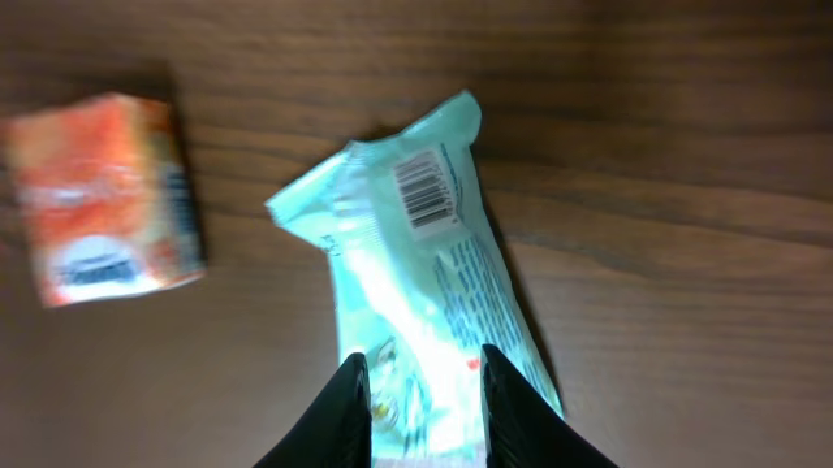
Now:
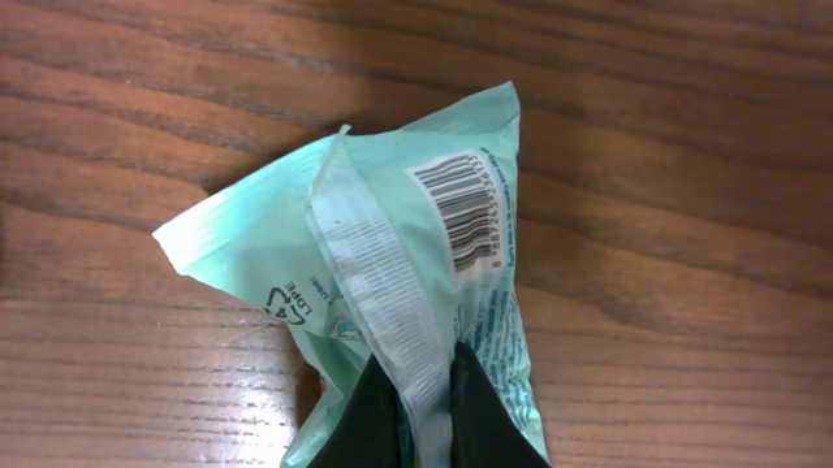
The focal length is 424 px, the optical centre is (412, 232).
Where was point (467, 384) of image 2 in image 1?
on the gripper
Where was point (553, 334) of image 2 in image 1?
[556, 280]
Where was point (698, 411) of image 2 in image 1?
[689, 341]
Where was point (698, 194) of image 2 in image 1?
[676, 164]
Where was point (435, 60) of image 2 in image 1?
[452, 88]
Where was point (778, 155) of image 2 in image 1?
[756, 123]
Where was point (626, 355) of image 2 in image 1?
[620, 296]
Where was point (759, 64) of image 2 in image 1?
[729, 48]
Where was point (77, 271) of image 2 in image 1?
[247, 247]
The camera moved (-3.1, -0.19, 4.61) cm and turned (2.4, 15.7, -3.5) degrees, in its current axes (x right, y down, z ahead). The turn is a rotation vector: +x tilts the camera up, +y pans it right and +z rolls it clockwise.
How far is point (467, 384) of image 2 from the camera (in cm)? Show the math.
In image 1: it moves with the camera, so can't triangulate
Estimated depth ≈ 7.4 cm
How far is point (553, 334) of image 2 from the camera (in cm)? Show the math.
In image 1: (556, 280)
Lens distortion: small
Without the rotation = (556, 280) rotated by (-2.4, -15.7, 3.5) degrees = (432, 300)
Shift in x = 432 − 553 = -121 px
Pixels from centre = 432 − 412 = 20 px
Depth = (focal length × move right − pixels from centre × move ahead) / shift = (424 × (-3.1) − 20 × 4.61) / (-121) = (-1314.4 − 92.2) / (-121) = -1406.6 / (-121) = 11.6 cm
